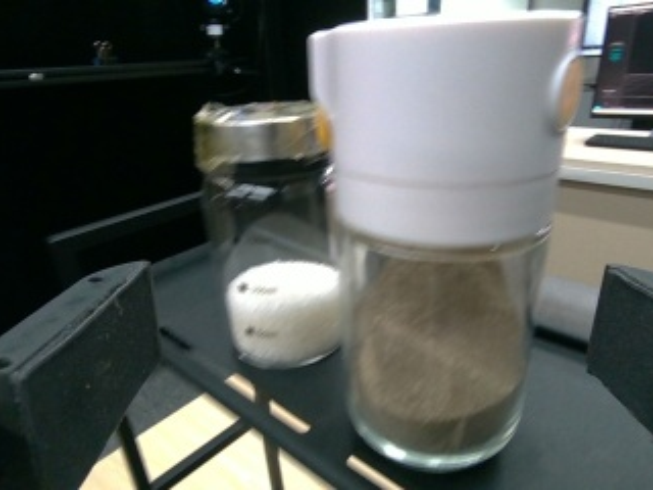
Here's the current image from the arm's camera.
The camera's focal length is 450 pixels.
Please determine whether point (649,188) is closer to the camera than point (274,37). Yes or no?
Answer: Yes.
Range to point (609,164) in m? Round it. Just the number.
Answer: 1.3
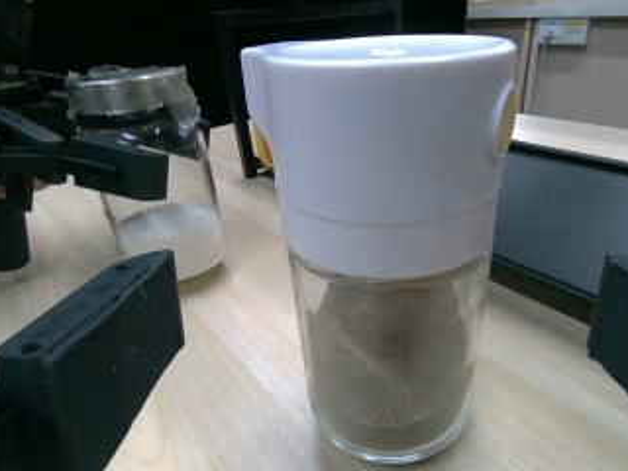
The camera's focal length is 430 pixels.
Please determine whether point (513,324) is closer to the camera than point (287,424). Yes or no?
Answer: No.
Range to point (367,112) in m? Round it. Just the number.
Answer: 0.1
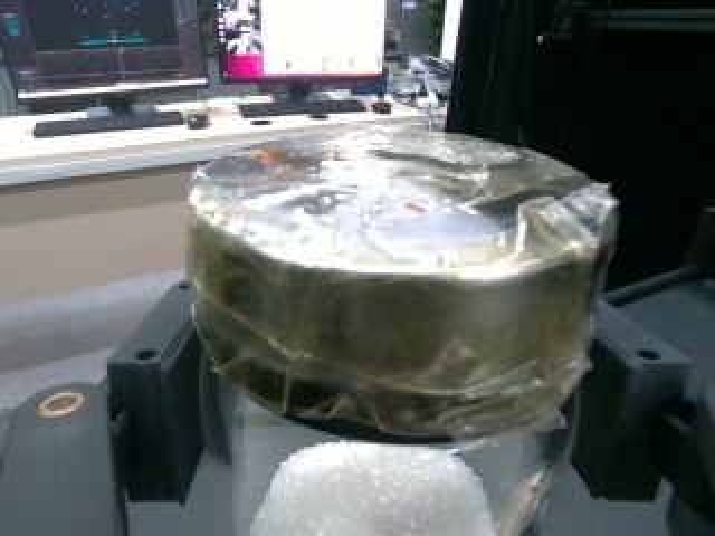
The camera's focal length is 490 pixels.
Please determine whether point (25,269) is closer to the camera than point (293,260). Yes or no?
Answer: No.
